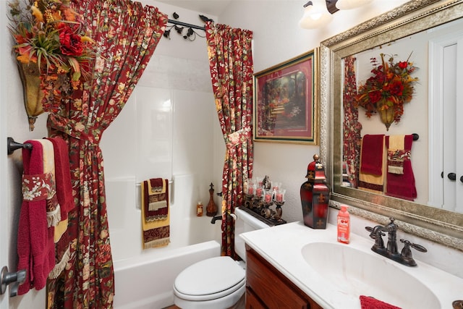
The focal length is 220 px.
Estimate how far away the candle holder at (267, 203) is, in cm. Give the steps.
Edges: (267, 189), (267, 218)
Real size ≈ 20.1 cm
Apparent size = 218 - 189 = 29 px
Depth = focal length · real size / apparent size = 220 · 20.1 / 29 = 152.5 cm
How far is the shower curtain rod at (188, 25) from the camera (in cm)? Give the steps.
Edges: (167, 20), (205, 28)
Real size ≈ 33.1 cm
Apparent size = √((205 - 167)² + (28 - 20)²) = 39 px
Depth = focal length · real size / apparent size = 220 · 33.1 / 39 = 186.7 cm
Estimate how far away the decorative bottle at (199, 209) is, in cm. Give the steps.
Edges: (200, 201), (199, 216)
Real size ≈ 17.8 cm
Apparent size = √((200 - 199)² + (216 - 201)²) = 15 px
Depth = focal length · real size / apparent size = 220 · 17.8 / 15 = 261.1 cm
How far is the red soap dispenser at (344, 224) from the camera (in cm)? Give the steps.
Edges: (343, 205), (343, 243)
Real size ≈ 18.3 cm
Apparent size = 243 - 205 = 38 px
Depth = focal length · real size / apparent size = 220 · 18.3 / 38 = 105.9 cm
